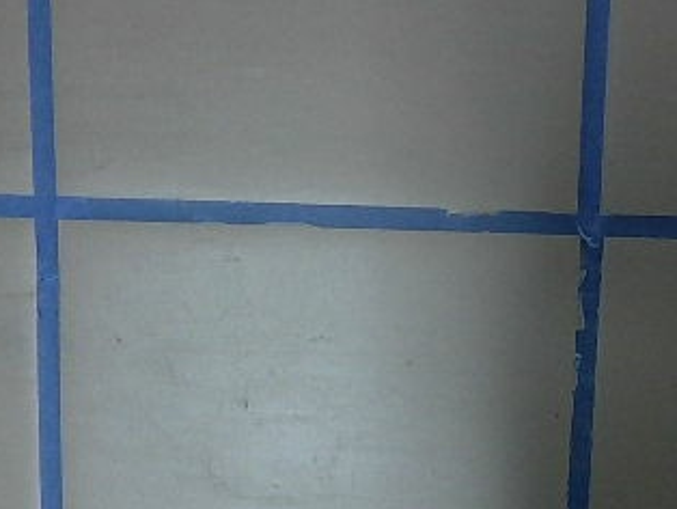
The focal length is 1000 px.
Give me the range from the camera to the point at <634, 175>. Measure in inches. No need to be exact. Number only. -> 17
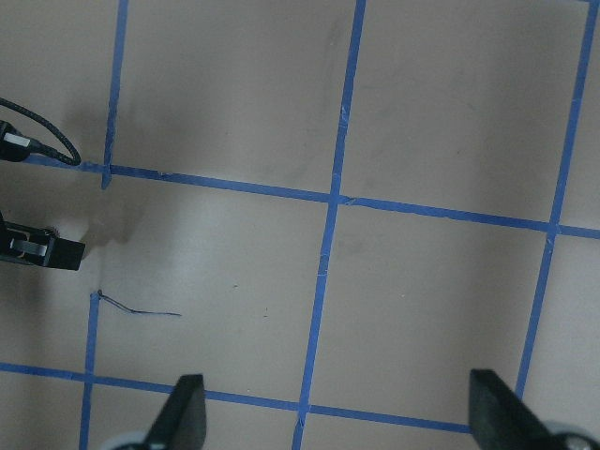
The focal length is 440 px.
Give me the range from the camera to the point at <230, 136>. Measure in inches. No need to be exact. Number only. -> 18
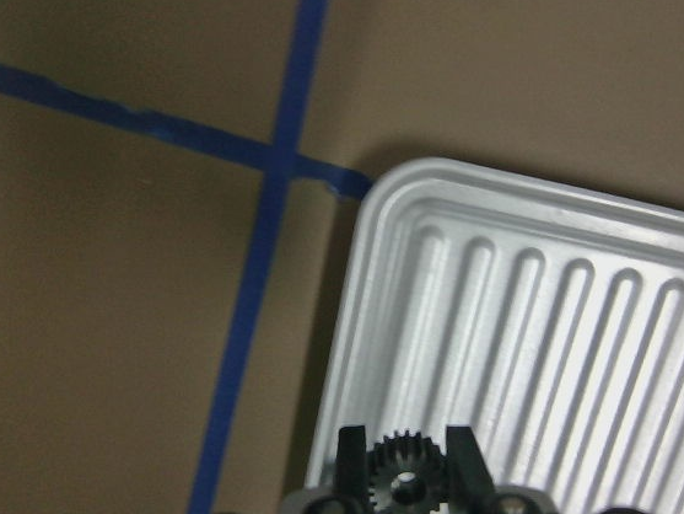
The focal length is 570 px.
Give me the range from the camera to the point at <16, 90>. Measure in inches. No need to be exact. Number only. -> 8
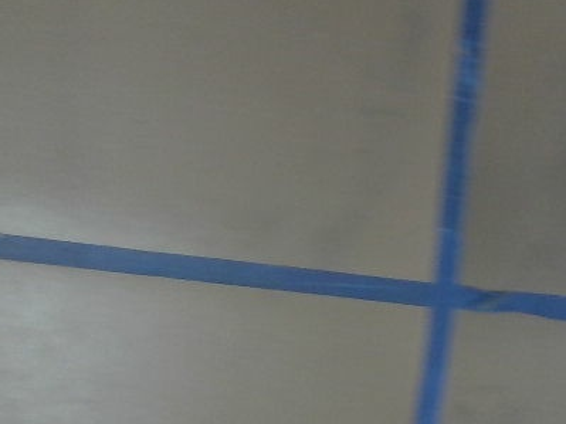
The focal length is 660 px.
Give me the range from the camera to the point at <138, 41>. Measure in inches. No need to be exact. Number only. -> 10
